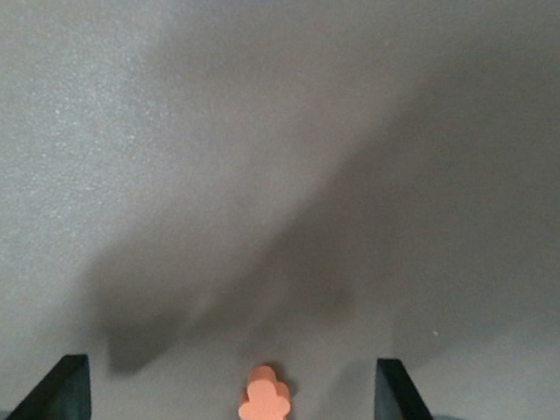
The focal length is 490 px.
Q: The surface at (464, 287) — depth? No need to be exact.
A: It's about 6in away.
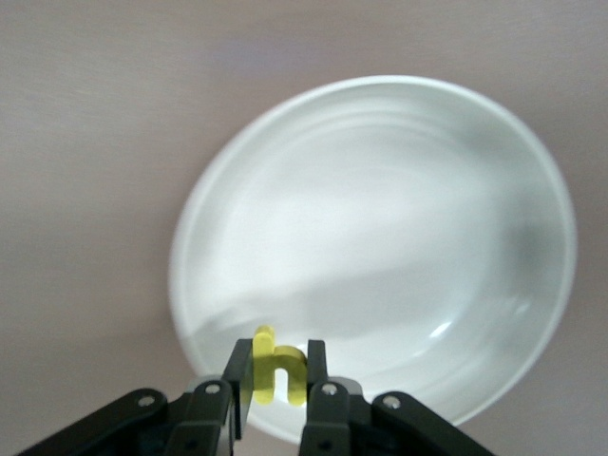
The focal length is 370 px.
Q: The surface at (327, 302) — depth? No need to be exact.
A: It's about 8in away.
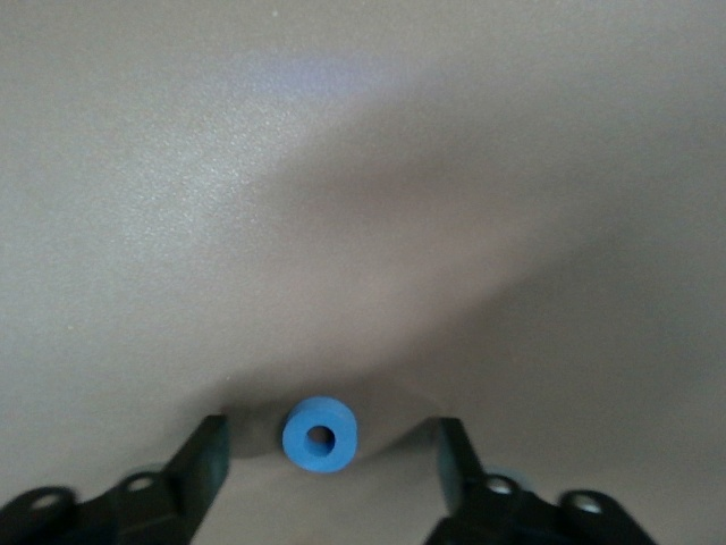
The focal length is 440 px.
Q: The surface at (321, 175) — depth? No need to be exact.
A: It's about 5in away.
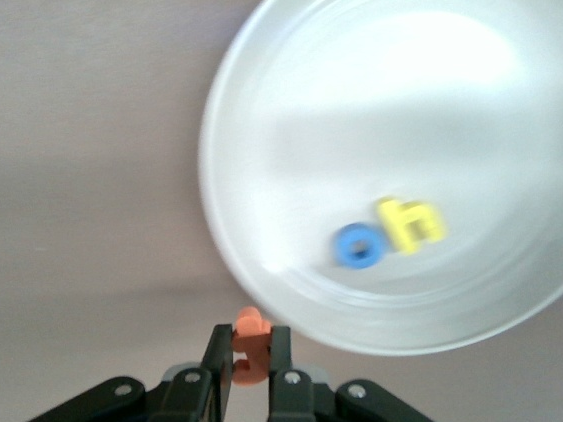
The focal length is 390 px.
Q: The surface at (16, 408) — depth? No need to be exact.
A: It's about 10in away.
